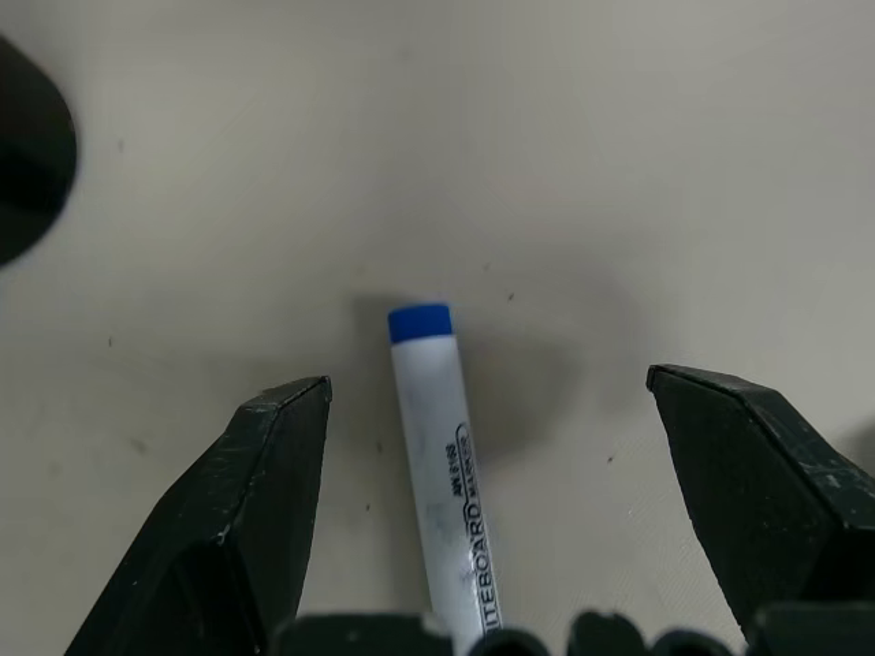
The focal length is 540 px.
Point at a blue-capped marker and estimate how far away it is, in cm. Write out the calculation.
Location: (440, 466)
Edge pixels: (411, 483), (474, 473)
Size in pixels = sqrt((474 - 411)^2 + (483 - 473)^2) = 64 px
Physical size: about 1.3 cm
Distance = focal length * physical size / size in pixels = 540 * 1.3 / 64 = 11.0 cm
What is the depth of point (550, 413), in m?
0.114
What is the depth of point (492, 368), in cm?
11.6
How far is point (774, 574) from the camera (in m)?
0.066
